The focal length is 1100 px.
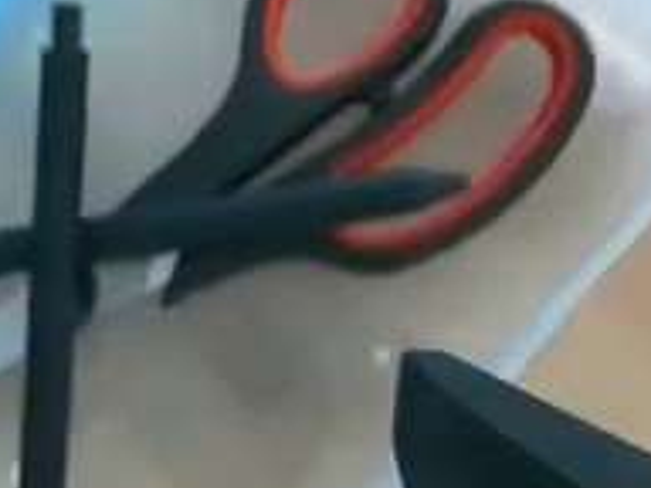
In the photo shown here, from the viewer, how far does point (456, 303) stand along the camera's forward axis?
240mm

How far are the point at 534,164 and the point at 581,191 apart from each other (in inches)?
0.55

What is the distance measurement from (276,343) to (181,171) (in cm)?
4.2

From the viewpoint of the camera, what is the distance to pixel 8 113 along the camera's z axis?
0.244 meters

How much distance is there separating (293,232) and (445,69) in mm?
47

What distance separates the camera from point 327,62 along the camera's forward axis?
0.814 ft

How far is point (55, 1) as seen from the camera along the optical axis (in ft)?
0.821

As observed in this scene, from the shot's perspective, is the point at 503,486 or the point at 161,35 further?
the point at 161,35

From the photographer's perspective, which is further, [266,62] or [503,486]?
[266,62]

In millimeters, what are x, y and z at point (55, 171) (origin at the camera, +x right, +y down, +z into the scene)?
(-57, -15, 227)

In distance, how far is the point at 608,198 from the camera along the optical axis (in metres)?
0.246

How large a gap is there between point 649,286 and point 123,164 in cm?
11.2

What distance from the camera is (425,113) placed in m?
0.238

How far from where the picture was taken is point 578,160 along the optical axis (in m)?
0.247

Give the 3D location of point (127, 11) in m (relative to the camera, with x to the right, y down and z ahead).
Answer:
(-0.046, -0.054, 0.251)

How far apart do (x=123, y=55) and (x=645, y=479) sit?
188 mm

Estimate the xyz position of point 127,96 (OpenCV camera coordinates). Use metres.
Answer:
(-0.045, -0.034, 0.247)

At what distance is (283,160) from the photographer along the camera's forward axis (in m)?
0.239

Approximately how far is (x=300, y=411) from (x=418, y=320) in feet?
0.102

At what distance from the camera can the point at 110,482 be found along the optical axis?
0.754 ft
